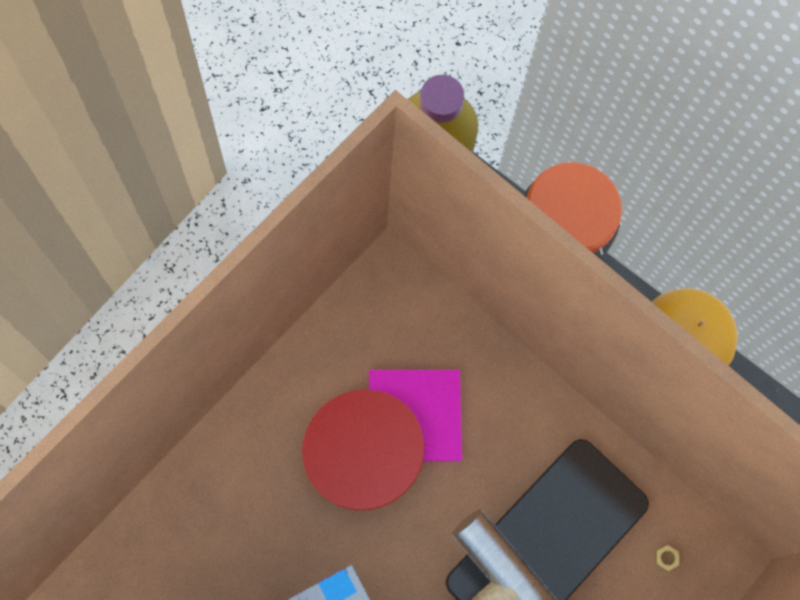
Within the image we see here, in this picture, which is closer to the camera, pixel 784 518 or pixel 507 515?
pixel 784 518

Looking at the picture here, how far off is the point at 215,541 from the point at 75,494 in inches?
5.35

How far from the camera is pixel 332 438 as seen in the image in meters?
0.869

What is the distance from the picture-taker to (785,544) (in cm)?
81.9

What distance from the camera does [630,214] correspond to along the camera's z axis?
138.1 cm

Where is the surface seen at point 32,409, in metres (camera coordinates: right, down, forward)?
(-0.470, 0.140, 1.497)

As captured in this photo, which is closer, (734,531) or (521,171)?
(734,531)

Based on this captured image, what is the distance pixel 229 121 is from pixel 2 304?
46.3cm

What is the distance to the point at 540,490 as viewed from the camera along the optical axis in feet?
2.837

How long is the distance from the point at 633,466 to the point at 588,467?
0.037m

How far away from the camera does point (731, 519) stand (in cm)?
86.3

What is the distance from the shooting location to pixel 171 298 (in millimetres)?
1546

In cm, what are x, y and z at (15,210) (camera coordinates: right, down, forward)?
(-38.6, -9.0, 117.4)

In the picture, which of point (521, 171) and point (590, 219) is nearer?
point (590, 219)

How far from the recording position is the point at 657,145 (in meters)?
1.214

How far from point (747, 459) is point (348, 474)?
28.3 centimetres

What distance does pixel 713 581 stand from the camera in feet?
2.817
